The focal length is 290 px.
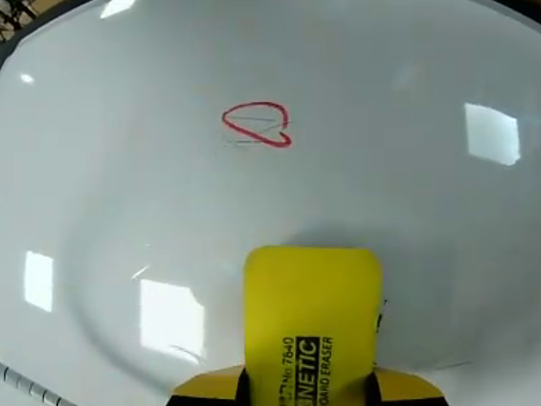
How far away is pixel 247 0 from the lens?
16.1 cm

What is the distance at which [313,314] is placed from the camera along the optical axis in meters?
0.088

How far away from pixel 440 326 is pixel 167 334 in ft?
0.443

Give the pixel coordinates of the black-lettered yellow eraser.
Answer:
(313, 314)

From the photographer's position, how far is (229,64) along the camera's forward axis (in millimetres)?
152

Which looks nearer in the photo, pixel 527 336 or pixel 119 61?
pixel 527 336

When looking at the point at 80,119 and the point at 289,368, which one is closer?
the point at 289,368

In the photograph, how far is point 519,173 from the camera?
4.52 inches

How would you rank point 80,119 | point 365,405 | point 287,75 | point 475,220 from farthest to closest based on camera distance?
point 80,119, point 287,75, point 475,220, point 365,405

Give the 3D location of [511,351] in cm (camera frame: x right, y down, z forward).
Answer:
(12.6, 7.4, 9.9)

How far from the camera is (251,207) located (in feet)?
0.440

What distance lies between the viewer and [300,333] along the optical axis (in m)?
0.087

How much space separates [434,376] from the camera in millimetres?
105

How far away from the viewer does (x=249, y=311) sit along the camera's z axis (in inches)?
3.59

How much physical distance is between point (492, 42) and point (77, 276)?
0.995 feet

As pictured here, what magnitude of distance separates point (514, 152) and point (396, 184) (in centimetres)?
7.8

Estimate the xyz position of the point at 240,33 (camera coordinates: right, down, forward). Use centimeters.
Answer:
(-2.1, -10.3, 15.6)

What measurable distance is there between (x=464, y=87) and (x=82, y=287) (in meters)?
0.249

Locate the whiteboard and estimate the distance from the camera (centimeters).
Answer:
(494, 267), 11.0 centimeters
